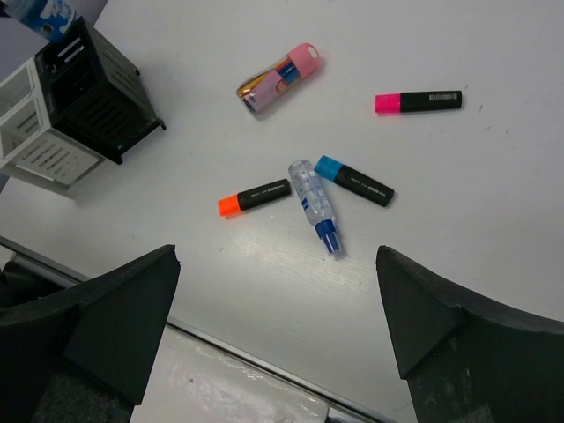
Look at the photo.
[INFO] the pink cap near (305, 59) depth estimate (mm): 498
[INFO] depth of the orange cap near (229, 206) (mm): 477
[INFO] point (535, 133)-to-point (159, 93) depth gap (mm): 244
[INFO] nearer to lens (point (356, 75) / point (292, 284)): point (292, 284)
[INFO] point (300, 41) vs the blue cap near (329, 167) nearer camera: blue cap near (329, 167)
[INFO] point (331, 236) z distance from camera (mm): 408
